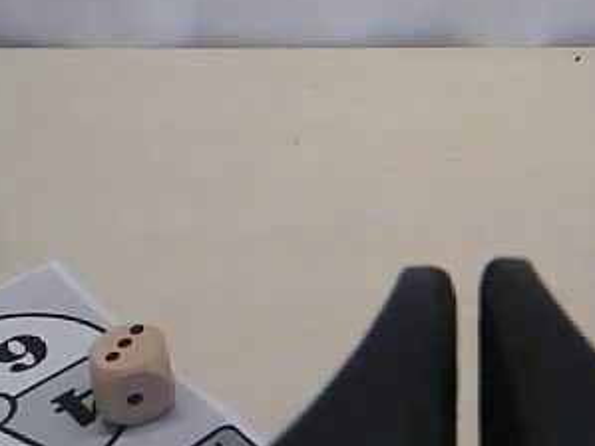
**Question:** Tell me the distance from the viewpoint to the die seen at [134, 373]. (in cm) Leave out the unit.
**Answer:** 38.3

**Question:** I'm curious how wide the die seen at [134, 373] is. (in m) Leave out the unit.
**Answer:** 0.029

